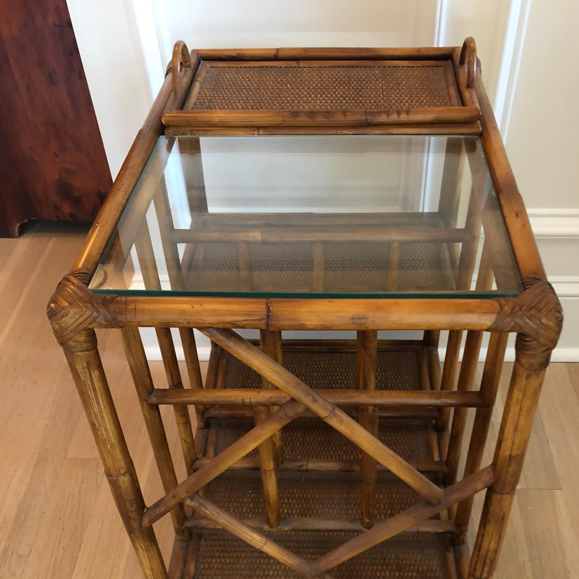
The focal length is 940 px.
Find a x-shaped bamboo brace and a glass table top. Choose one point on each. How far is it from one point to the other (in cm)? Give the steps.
X-shaped bamboo brace: pixel (346, 430), depth ≈ 90.6 cm
Glass table top: pixel (312, 221), depth ≈ 95.3 cm
Gap in the image plane ≈ 21.3 cm
Depth gap = 95.3 - 90.6 = 4.7 cm
Distance = √(gap in the image plane² + depth gap²) = √(21.3² + 4.7²) = 21.8 cm
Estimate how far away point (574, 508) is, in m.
1.357
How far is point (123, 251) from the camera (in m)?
0.883
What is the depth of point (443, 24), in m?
1.270
